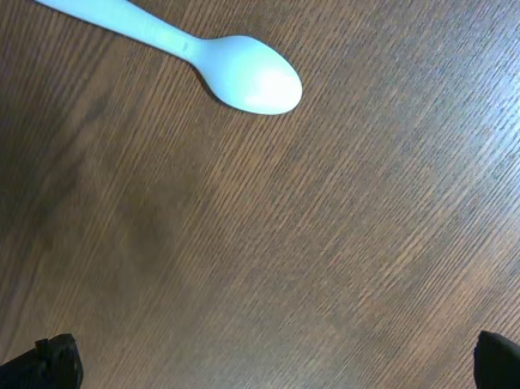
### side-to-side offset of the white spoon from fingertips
0.9 centimeters left

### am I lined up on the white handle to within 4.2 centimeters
no

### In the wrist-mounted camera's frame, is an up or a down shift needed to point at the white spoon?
up

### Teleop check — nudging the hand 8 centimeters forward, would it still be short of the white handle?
yes

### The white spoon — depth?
about 19.0 centimeters

